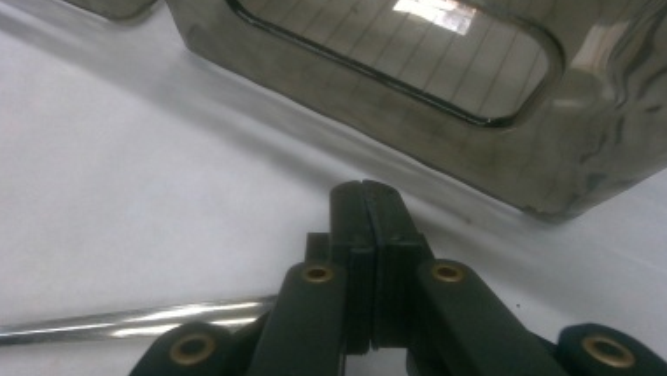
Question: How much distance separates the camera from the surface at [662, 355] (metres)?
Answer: 0.105 m

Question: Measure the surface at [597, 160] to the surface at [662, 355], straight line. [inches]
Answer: 2.5 in

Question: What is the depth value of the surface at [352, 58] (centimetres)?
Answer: 10.2 cm

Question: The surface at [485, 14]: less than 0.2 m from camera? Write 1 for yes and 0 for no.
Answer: 1

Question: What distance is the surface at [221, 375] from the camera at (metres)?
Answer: 0.050 m

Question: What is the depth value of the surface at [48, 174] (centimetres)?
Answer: 12.5 cm

